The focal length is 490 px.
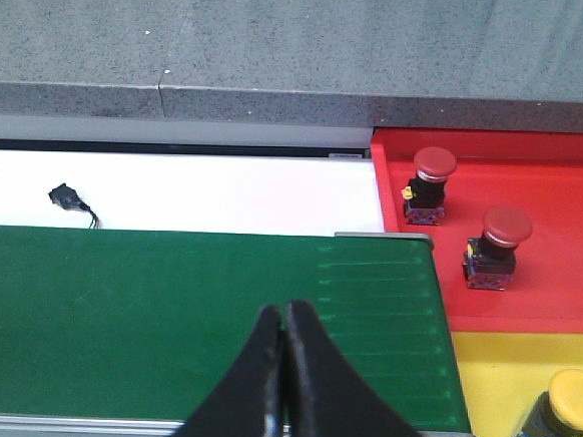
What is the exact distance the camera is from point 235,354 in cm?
32.9

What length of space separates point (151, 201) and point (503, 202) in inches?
14.45

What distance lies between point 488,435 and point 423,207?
0.201m

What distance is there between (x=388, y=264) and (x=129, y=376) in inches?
7.85

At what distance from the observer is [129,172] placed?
54.2cm

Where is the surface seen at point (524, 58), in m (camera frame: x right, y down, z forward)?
(0.252, -0.173, 0.534)

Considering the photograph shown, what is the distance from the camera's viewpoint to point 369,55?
538 mm

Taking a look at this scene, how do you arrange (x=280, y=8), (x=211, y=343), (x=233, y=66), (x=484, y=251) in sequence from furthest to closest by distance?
(x=280, y=8)
(x=233, y=66)
(x=484, y=251)
(x=211, y=343)

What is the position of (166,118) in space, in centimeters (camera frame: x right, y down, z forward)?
(-13.2, -10.6, 51.8)

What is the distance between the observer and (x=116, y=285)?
364mm

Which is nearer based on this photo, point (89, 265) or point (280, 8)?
point (89, 265)

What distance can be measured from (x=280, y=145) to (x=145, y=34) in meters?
0.201

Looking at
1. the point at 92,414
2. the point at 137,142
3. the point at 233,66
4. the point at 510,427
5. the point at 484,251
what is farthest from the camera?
the point at 137,142

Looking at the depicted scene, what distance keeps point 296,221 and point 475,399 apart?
0.225 meters

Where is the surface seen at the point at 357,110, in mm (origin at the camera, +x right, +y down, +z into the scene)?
(67, -110, 501)

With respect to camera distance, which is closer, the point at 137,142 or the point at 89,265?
the point at 89,265

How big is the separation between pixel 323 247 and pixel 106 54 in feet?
1.089

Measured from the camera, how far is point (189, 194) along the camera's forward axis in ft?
1.708

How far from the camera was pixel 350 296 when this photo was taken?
14.16 inches

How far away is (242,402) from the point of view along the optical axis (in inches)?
2.93

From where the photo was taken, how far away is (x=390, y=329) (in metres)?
0.342

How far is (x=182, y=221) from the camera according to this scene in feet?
1.625
